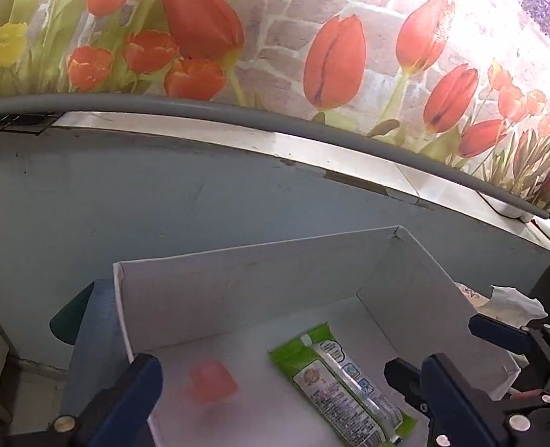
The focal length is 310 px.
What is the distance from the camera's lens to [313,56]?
0.870 ft

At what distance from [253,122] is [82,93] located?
0.171m

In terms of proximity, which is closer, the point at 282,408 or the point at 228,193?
the point at 282,408

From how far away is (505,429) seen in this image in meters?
0.052

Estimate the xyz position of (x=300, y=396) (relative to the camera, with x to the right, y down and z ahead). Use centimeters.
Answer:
(2.3, 16.1, 26.2)

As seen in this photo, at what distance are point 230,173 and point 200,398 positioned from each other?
241 millimetres

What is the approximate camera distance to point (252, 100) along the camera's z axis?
286 mm

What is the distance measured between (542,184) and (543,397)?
19.35 inches

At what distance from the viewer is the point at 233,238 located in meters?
0.412

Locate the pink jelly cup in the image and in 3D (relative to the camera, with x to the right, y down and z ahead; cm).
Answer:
(211, 380), at (-5.7, 13.6, 24.7)

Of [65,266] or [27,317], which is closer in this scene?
[65,266]

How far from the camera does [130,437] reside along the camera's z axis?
0.237 feet

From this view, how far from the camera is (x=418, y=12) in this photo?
236 millimetres

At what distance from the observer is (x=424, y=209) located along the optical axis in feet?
1.340

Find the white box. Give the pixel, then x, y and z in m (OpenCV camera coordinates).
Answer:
(249,280), at (-0.022, 0.047, 0.258)

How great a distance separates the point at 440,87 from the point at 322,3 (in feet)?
0.525

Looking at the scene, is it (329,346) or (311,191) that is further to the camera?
(311,191)

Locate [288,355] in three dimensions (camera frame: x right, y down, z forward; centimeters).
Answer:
(1.2, 12.7, 28.3)

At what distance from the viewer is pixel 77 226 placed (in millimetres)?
374
